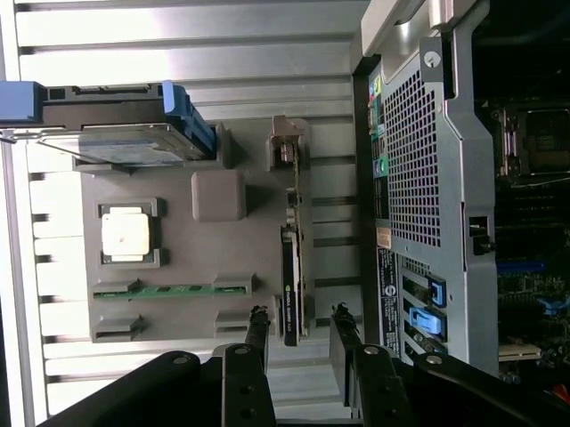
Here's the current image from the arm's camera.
**Find the distance between the spot at [403, 80] and the camera. No need to be exact.**
25 centimeters from the camera.

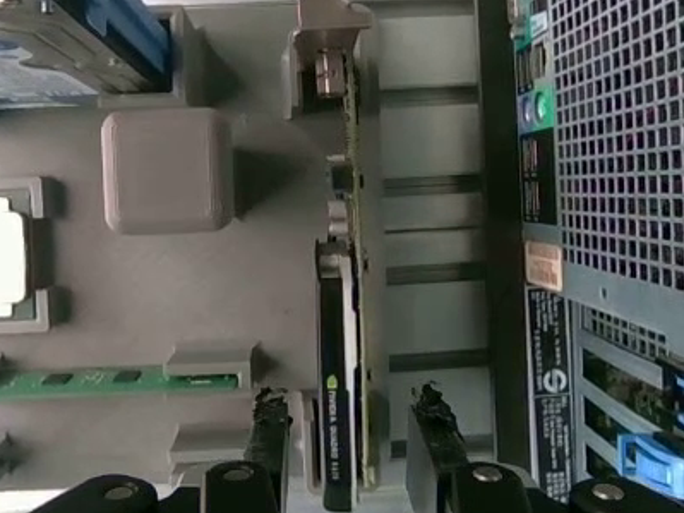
**Find the distance between the gpu at [342, 314] and the camera. No need to be exact.**
22 centimeters from the camera.

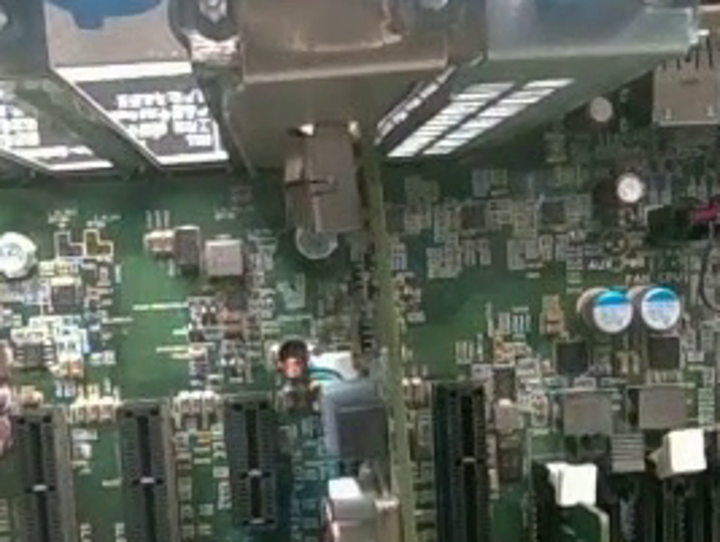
**Find the distance between the spot at [233, 492] and the camera. No need to be exact.**
20 centimeters from the camera.

